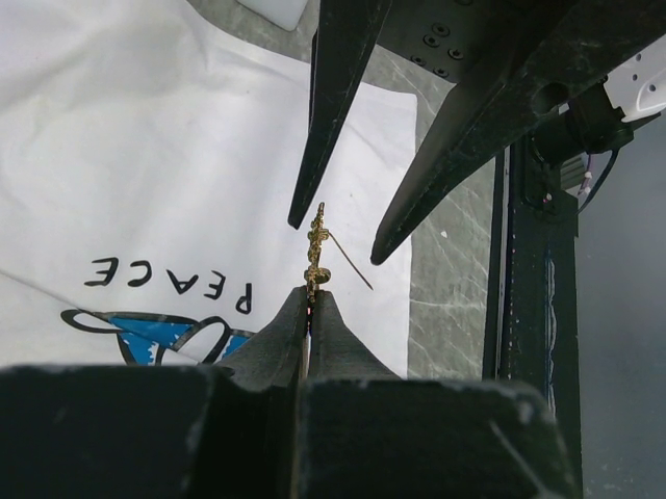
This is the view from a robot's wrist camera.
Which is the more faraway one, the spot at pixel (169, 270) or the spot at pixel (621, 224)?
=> The spot at pixel (621, 224).
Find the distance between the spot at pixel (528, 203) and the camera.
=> About 0.553 meters.
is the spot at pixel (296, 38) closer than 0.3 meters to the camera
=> No.
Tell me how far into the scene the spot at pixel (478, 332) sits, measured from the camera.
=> About 0.473 meters.
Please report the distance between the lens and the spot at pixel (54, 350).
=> About 0.277 meters.
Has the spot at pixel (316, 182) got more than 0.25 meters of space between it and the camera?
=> No.
